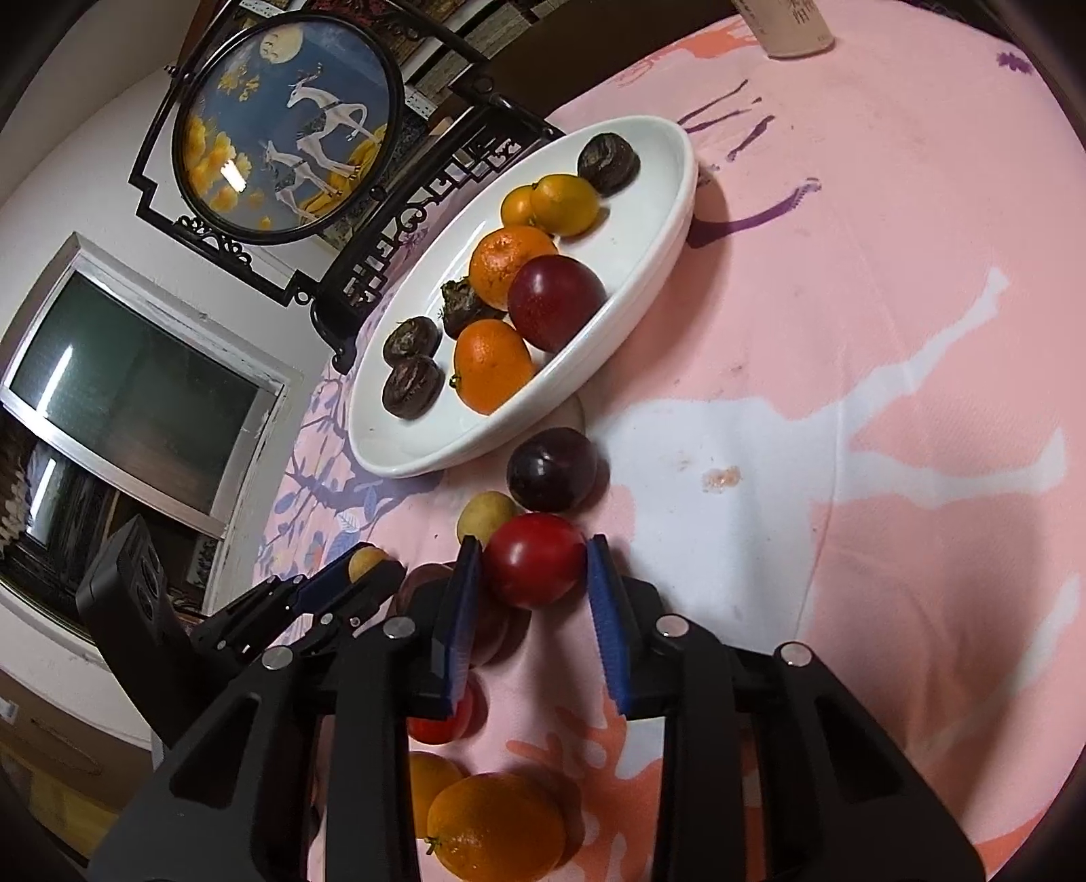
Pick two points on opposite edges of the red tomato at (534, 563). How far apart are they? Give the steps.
True span: about 2.9 cm
Edges: (534, 513), (534, 609)
Span in pixels = 609 - 513 = 96 px
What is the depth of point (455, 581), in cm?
9.9
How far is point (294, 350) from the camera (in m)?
1.241
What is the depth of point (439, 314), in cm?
29.7
